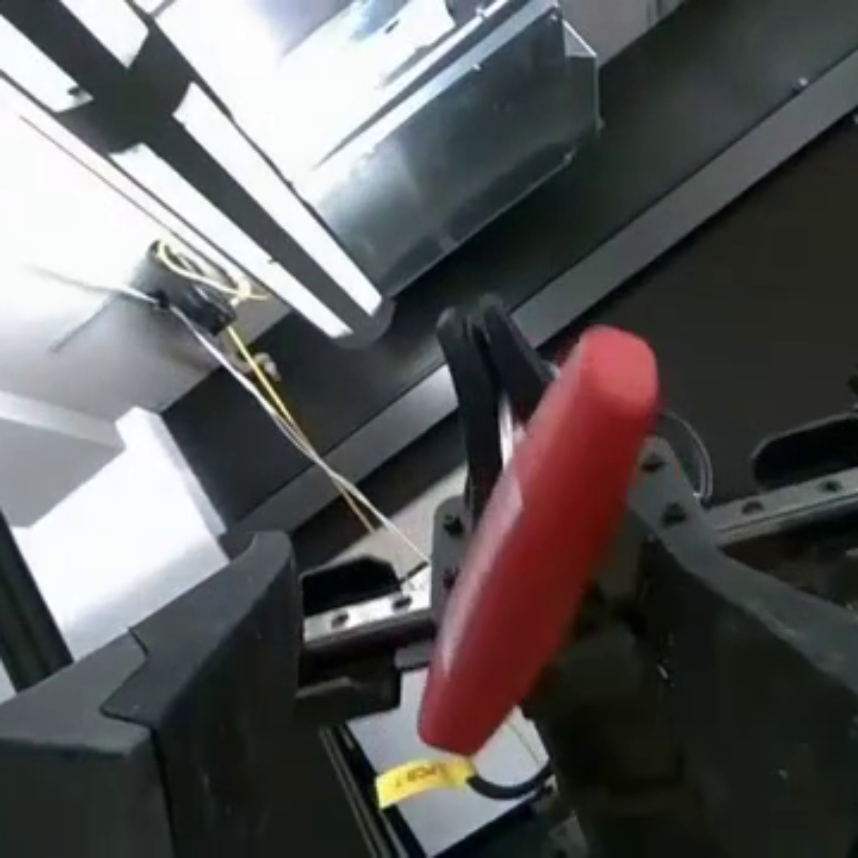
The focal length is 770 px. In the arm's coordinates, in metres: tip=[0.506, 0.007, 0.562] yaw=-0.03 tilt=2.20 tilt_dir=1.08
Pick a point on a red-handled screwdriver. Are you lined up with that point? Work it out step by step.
Red-handled screwdriver: at (544, 537)
Going straight down, the gripper lands at: (482, 571)
Offset right in the image ≈ 0.009 m
Offset up in the image ≈ -0.005 m, ignoring height (the point only appears above the landing spot because of the viewpoint)
Image right, in the arm's axes = (cos(yaw), sin(yaw)) = (cos(-0.03), sin(-0.03)) = (1.000, -0.030)
Image up, in the arm's axes = (-sin(yaw), cos(yaw)) = (0.030, 1.000)
Move = offset right × image right + offset up × image up = 0.009 × (1.000, -0.030) + (-0.005) × (0.030, 1.000) = (0.009, -0.005) m
Target = tip + move = (0.506, 0.007) + (0.009, -0.005) = (0.515, 0.002) m
Distance to move = √(0.009² + (-0.005)²) = 0.010 m
Lined up (within 0.02 m)? 0.010 < 0.02, so yes
